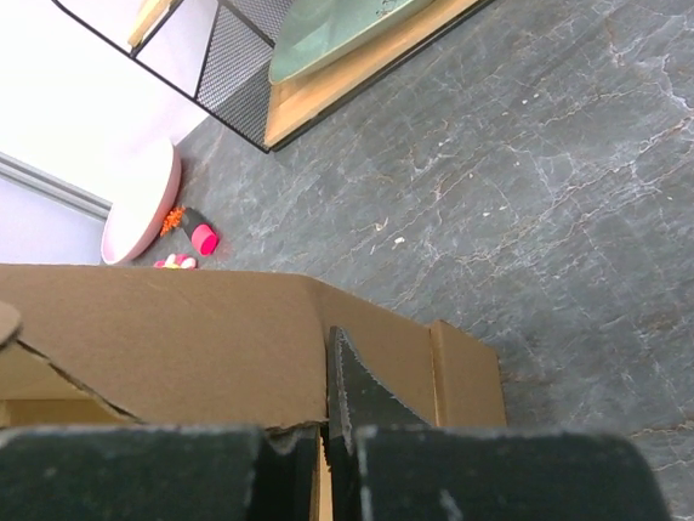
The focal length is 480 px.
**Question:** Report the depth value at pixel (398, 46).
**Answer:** The camera is 391 mm from pixel (398, 46).

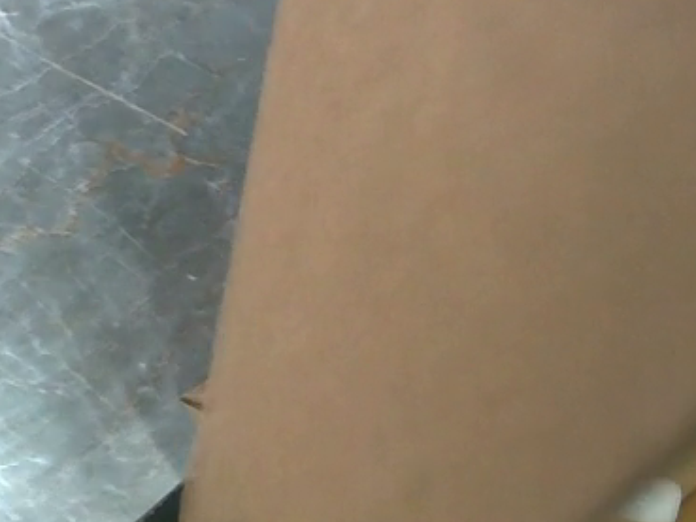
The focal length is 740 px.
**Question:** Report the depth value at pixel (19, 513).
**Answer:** The camera is 252 mm from pixel (19, 513).

